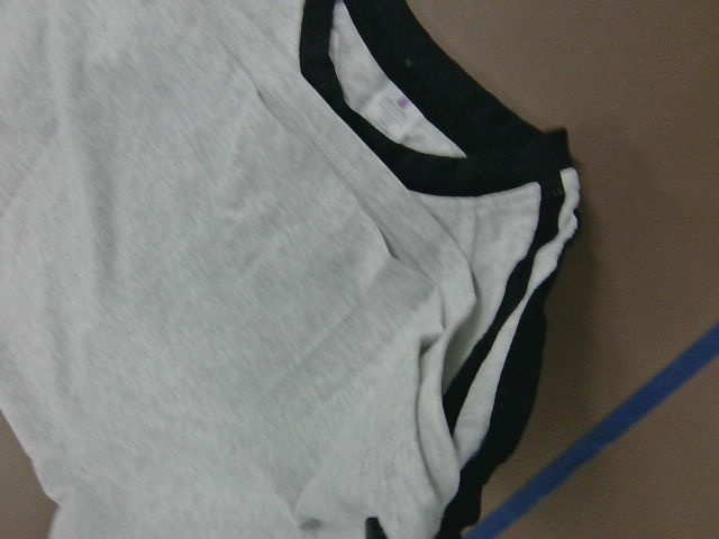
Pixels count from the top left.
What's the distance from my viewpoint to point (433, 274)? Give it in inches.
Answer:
The range from the camera to point (433, 274) is 9.8 inches.
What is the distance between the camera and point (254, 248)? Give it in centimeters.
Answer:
The estimated depth of point (254, 248) from the camera is 27.7 centimeters.
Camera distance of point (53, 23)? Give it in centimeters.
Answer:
Point (53, 23) lies at roughly 32.3 centimeters from the camera.
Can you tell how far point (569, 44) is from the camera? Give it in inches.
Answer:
In camera coordinates, point (569, 44) has a depth of 9.3 inches.
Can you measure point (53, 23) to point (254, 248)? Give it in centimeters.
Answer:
The estimated distance from point (254, 248) to point (53, 23) is 20.3 centimeters.
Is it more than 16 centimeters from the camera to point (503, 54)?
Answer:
yes
